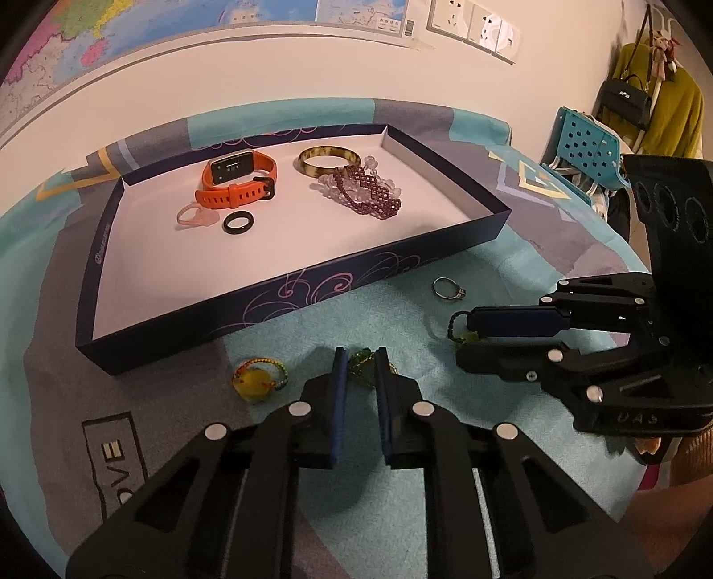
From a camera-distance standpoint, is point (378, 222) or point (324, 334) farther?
point (378, 222)

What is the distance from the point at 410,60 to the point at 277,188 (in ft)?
1.037

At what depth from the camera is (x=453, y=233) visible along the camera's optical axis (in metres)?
0.166

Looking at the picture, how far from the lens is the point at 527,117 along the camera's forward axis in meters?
0.502

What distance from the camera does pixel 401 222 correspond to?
204mm

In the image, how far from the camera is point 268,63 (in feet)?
0.775

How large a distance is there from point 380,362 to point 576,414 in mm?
85

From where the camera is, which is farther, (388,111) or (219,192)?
(388,111)

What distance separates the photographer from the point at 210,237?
167mm

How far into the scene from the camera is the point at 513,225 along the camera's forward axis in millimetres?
235

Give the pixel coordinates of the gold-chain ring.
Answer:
(361,362)

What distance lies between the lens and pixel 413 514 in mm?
85

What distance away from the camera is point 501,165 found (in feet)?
1.117

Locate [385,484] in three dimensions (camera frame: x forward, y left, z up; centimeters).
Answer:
(9.4, -1.1, -8.3)

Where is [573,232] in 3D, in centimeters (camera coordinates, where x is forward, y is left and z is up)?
(25.7, -26.6, 6.7)

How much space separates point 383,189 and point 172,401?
202 millimetres

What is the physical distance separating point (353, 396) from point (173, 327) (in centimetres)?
8.8

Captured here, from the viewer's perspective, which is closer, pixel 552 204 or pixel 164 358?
pixel 164 358
